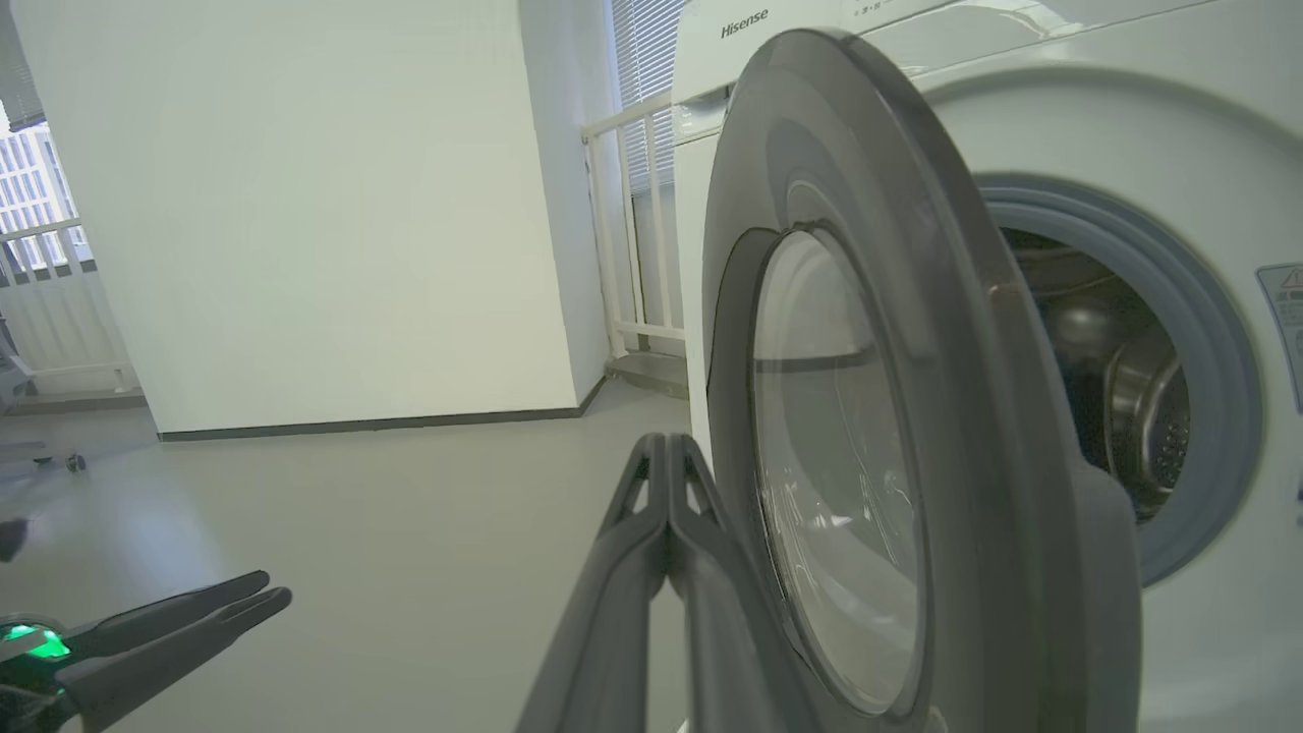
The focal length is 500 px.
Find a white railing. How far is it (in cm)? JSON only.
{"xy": [635, 324], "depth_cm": 198.6}
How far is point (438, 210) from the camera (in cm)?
149.3
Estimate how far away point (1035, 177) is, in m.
0.293
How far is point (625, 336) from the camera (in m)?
2.112
